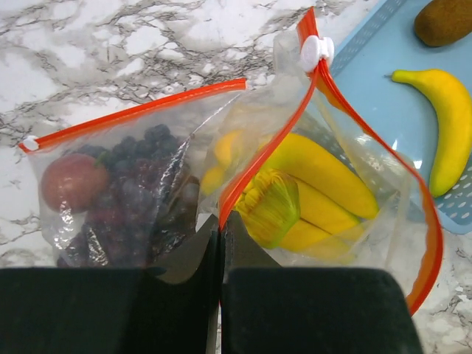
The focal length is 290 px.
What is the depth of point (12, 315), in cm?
3.0
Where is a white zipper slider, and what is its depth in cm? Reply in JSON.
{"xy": [317, 49], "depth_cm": 12.7}
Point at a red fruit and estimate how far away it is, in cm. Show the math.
Pixel: (72, 181)
Edges: (50, 207), (93, 158)
Span in the image = √((93 − 50)² + (207 − 158)²) = 65 px
Real span ≈ 5.9 cm
Distance = focal length × real span / span in the image = 290 × 5.9 / 65 = 26.3 cm
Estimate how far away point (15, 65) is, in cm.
38.8
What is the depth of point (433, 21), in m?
0.34
